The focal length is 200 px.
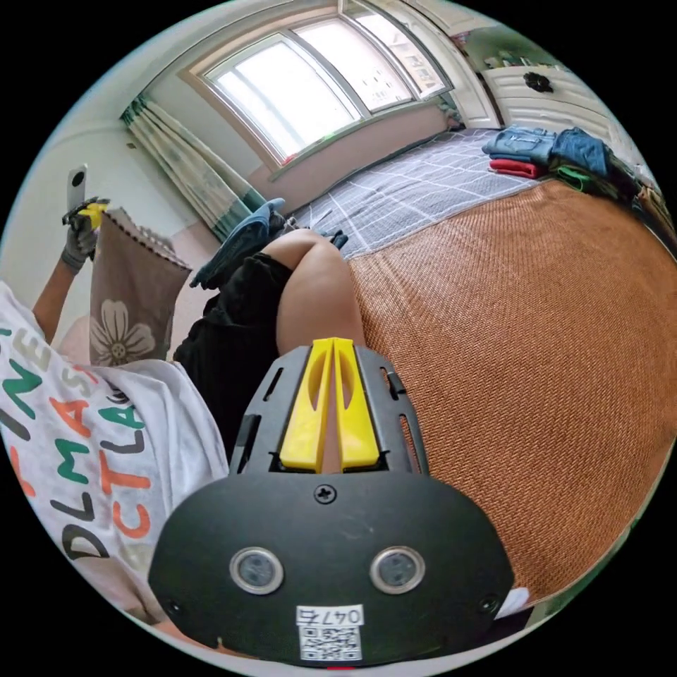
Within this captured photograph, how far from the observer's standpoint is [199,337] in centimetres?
26.3

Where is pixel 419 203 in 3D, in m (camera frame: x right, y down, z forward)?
(0.259, -0.459, 0.524)

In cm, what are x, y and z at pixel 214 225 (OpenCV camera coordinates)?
(-112.3, -104.5, 135.5)

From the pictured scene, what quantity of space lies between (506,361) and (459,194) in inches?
22.91

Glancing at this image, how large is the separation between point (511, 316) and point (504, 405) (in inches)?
5.02

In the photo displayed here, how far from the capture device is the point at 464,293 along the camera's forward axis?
0.894 feet

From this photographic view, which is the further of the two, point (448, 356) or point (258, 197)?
point (258, 197)

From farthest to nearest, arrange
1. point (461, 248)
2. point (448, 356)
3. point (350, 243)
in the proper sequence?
point (350, 243), point (461, 248), point (448, 356)

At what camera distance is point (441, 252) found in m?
0.350

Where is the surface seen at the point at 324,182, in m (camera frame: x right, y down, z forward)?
(-0.148, -1.462, 1.445)

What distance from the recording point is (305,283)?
0.265 m

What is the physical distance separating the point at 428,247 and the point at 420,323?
217 millimetres

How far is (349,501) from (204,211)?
2.075 meters

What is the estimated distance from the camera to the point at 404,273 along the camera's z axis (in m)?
0.365

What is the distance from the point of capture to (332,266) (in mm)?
280

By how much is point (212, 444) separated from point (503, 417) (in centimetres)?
32.8

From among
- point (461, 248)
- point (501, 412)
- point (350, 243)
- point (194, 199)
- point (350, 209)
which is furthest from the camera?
point (194, 199)

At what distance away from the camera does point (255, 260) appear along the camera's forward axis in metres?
0.282

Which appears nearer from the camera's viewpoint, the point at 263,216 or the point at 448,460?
the point at 448,460

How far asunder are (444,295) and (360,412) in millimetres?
286

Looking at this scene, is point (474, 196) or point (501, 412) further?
point (474, 196)

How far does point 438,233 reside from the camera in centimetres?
38.9

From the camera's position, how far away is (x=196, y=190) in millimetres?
1104
